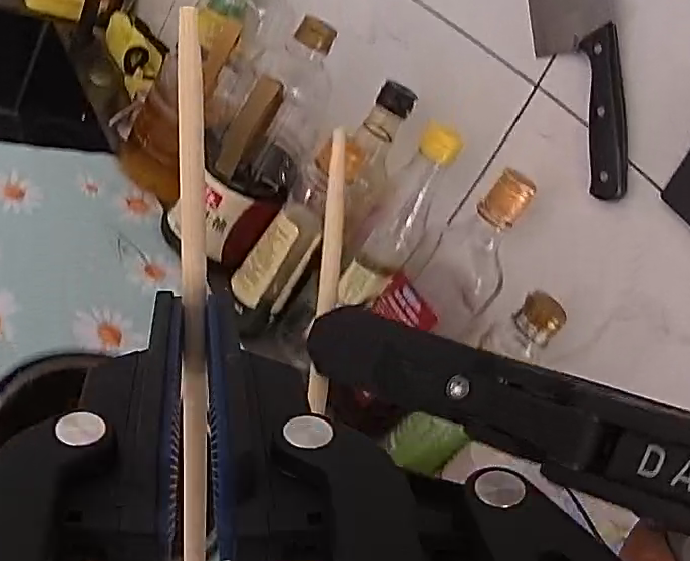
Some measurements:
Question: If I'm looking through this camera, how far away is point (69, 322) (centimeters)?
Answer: Point (69, 322) sits about 45.4 cm away.

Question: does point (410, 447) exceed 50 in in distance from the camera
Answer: No.

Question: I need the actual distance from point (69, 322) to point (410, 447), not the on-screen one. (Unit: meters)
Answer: I get 0.286 m.

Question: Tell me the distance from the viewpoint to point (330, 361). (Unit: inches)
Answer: Looks like 6.1 in.

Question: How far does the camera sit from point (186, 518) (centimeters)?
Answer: Looks like 13.6 cm.

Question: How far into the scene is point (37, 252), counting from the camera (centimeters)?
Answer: Looks like 48.6 cm.

